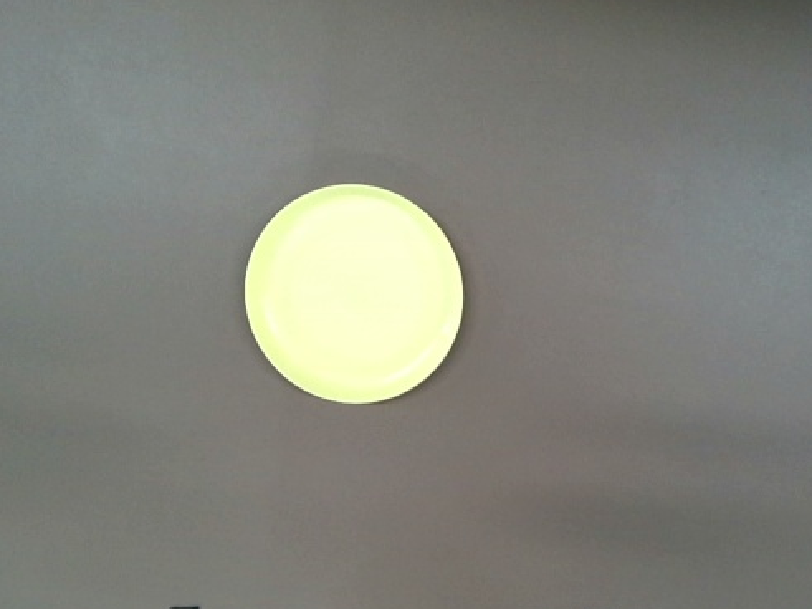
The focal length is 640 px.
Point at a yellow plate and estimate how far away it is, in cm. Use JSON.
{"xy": [354, 277], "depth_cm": 55.6}
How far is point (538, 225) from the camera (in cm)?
55.1
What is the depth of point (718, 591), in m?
0.628
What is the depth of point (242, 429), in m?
0.586
